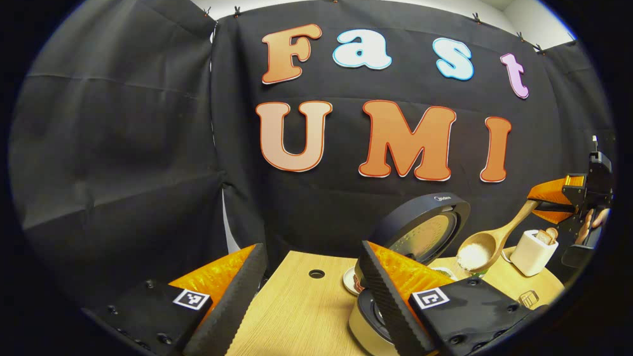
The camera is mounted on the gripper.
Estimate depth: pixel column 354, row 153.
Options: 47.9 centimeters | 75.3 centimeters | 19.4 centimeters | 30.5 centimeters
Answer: 75.3 centimeters
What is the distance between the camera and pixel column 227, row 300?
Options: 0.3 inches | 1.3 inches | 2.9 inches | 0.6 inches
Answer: 2.9 inches
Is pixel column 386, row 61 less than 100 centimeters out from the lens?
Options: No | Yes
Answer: Yes
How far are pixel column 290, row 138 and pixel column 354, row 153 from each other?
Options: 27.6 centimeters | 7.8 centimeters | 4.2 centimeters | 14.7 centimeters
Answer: 27.6 centimeters
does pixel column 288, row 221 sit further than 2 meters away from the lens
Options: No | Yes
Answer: No
